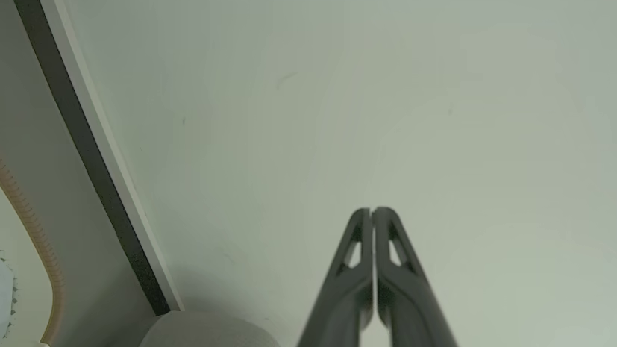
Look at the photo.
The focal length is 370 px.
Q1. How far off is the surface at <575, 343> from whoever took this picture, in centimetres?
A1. Approx. 74.6 centimetres

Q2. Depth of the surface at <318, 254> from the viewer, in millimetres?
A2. Approx. 734 millimetres

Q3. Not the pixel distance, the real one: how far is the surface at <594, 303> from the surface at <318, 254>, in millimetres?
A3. Approx. 601 millimetres

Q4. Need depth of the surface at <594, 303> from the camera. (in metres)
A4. Approx. 0.677 metres

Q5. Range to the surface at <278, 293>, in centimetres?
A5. Approx. 81.5 centimetres

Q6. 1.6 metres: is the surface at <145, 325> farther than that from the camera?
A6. No

